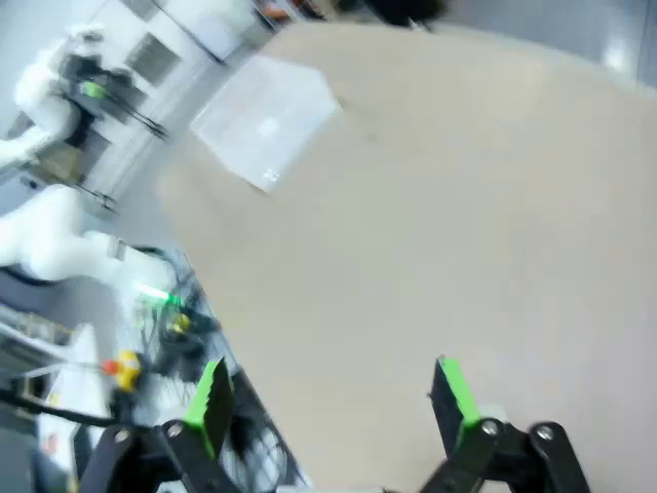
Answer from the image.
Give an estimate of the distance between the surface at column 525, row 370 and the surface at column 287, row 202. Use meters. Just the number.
0.406
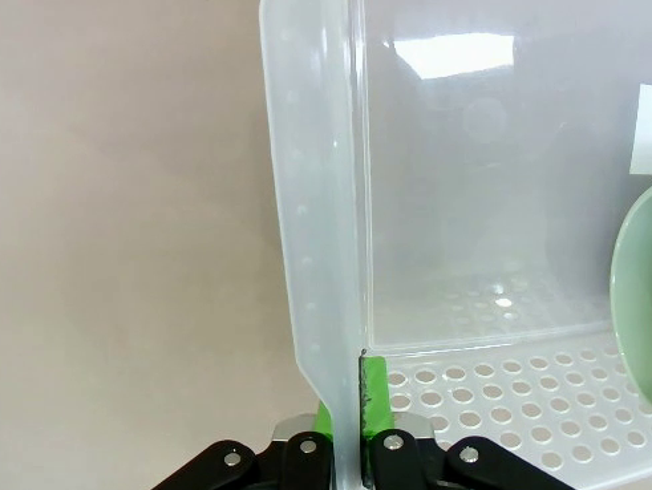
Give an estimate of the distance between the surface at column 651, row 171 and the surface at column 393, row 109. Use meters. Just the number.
0.114
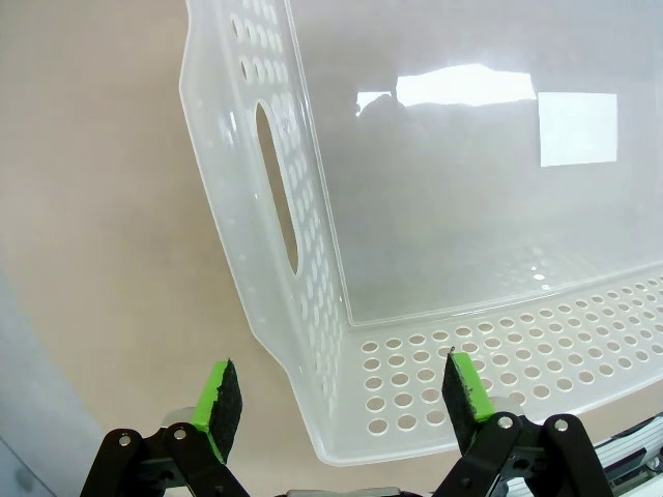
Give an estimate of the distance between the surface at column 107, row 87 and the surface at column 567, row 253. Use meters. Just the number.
0.248
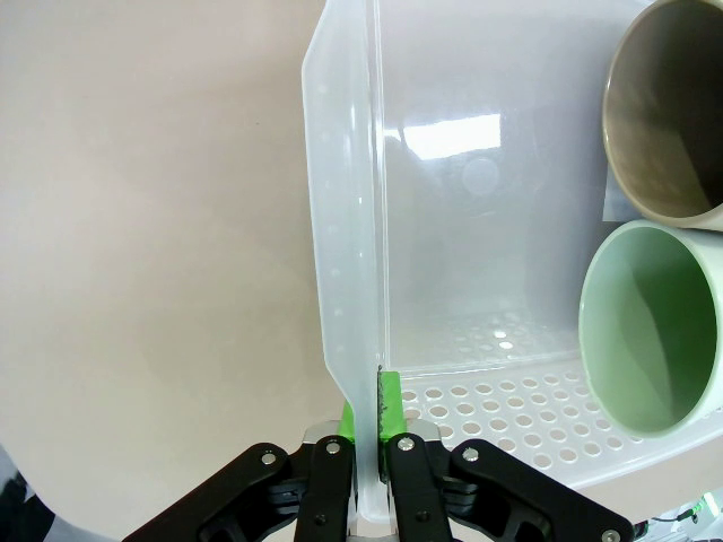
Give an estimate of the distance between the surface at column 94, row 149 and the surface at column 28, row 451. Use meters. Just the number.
0.323
